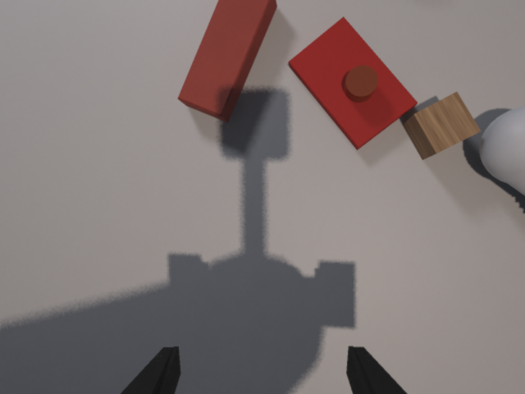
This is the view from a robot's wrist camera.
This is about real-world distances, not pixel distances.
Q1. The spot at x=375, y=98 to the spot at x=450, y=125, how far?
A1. About 49 mm

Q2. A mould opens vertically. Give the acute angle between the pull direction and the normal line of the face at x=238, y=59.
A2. About 1 degree

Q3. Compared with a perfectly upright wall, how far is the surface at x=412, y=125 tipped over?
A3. About 0 degrees

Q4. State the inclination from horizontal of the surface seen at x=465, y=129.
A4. About 0 degrees

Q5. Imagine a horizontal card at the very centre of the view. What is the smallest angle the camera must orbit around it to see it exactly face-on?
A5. About 10 degrees

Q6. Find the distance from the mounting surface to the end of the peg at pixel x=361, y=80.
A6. About 12 mm

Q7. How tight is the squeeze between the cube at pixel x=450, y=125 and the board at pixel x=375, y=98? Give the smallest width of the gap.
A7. About 5 mm

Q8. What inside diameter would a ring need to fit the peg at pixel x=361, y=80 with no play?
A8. About 20 mm

